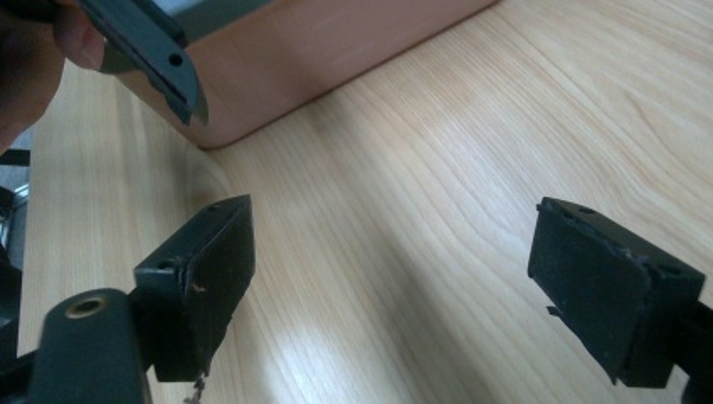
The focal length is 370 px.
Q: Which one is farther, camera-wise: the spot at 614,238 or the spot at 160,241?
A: The spot at 160,241.
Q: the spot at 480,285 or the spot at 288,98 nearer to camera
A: The spot at 480,285.
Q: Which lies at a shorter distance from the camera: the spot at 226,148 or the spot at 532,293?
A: The spot at 532,293.
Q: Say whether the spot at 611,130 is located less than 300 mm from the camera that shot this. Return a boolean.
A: True
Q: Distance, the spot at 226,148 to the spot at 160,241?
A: 69 mm.
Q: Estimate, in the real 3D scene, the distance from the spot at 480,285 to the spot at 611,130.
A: 104 mm.
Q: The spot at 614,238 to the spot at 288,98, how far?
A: 196 mm.
